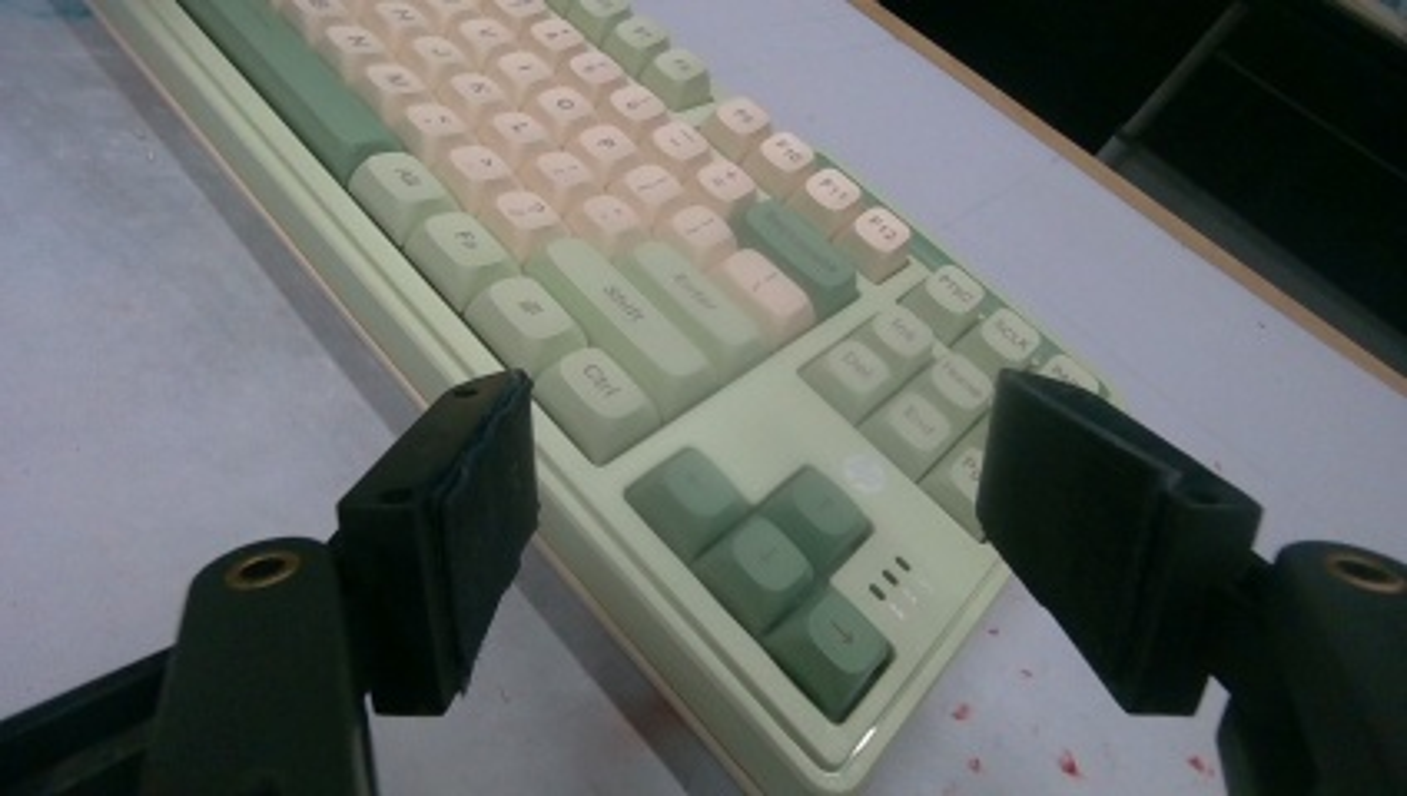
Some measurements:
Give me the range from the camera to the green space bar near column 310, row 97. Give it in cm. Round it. Around 17 cm
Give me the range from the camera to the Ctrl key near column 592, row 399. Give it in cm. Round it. Around 14 cm
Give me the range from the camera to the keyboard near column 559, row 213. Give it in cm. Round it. Around 18 cm
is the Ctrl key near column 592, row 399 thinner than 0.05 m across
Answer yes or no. Yes
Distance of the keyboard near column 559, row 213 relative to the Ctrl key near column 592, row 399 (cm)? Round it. Around 6 cm
